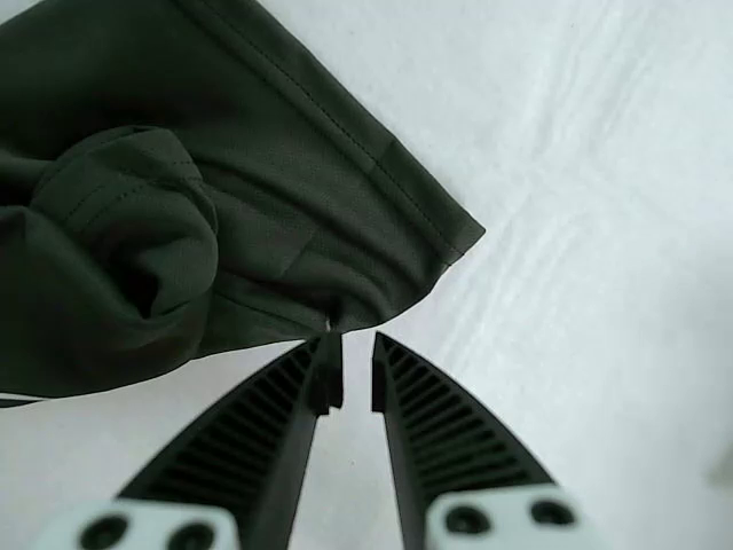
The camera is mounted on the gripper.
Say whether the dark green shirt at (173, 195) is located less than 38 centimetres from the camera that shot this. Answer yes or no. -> yes
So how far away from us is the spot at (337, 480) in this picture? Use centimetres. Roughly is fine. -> ~24 centimetres
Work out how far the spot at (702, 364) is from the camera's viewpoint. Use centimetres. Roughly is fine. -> ~22 centimetres
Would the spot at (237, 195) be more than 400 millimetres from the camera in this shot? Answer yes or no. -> no
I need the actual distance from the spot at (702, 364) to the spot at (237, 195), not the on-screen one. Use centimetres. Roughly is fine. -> ~20 centimetres
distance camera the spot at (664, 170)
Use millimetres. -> ~194 millimetres
